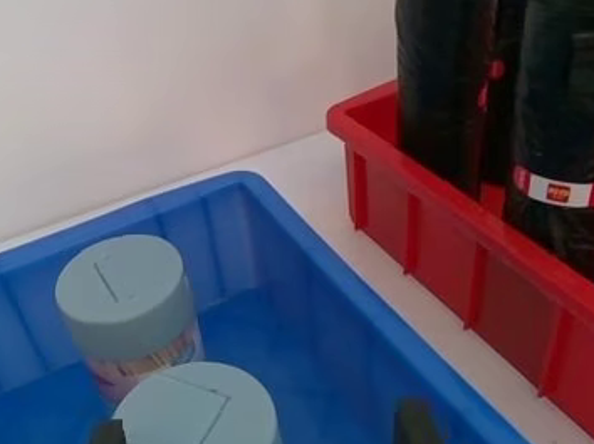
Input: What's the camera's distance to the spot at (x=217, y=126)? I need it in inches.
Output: Estimated at 17in.
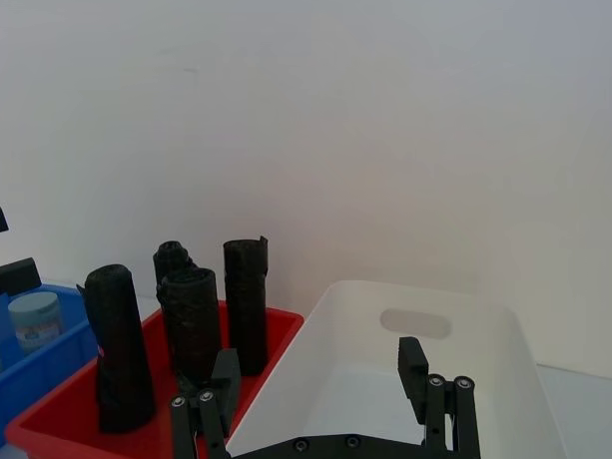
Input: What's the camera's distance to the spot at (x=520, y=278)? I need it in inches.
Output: Estimated at 18in.
